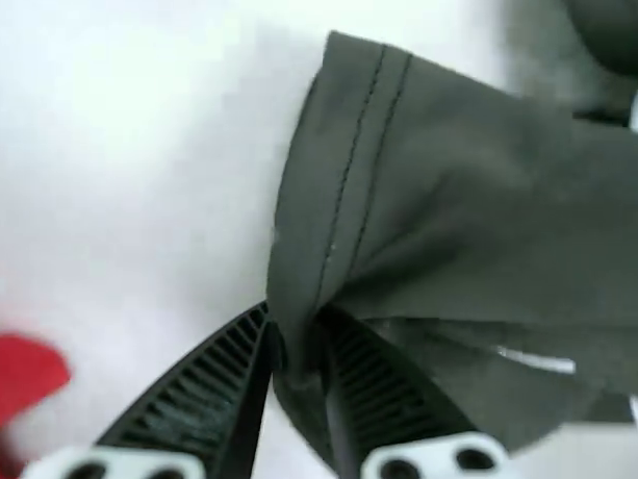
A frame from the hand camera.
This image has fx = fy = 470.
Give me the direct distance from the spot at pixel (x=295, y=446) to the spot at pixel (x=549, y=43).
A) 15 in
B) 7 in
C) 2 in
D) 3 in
B) 7 in
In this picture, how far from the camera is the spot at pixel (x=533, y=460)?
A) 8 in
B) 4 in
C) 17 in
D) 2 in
A) 8 in
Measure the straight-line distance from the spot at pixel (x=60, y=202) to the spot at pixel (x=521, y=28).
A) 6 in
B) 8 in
A) 6 in
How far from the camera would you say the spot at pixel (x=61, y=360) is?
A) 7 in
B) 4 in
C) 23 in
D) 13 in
A) 7 in
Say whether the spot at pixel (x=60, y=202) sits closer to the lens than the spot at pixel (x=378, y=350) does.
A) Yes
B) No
B) No
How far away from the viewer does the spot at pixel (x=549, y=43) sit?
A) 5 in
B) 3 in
A) 5 in
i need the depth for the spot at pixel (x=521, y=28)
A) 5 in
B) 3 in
A) 5 in
